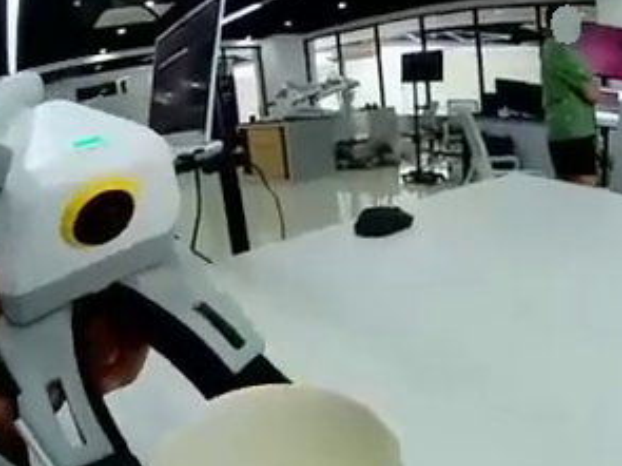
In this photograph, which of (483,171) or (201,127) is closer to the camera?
(201,127)

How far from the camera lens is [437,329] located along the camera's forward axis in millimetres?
395

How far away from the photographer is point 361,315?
0.434 metres

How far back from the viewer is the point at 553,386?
294 mm

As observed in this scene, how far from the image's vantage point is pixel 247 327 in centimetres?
18.4

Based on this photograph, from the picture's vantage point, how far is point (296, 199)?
14.739 feet

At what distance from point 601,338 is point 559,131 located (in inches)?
82.62

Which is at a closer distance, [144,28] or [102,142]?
[102,142]

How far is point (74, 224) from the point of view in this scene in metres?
0.126

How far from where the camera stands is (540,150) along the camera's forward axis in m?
3.701

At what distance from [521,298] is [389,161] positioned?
5165 mm

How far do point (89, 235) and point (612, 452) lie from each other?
32.0 centimetres

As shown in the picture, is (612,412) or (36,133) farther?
(612,412)

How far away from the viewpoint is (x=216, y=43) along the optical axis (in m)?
0.602

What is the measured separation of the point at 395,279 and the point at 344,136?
5082mm

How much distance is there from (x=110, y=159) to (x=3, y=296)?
0.211 ft

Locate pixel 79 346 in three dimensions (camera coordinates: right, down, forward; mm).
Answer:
(-91, 43, 154)

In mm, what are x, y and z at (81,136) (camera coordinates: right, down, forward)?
(-72, -33, 126)

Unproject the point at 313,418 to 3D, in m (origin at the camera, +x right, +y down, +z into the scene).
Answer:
(0.001, 0.057, 0.129)

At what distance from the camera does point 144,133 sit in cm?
13.9

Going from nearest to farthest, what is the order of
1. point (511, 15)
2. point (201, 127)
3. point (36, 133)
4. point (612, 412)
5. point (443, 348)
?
point (36, 133) → point (612, 412) → point (443, 348) → point (201, 127) → point (511, 15)

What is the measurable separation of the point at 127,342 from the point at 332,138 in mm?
5282

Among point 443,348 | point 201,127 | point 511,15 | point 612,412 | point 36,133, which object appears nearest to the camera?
point 36,133
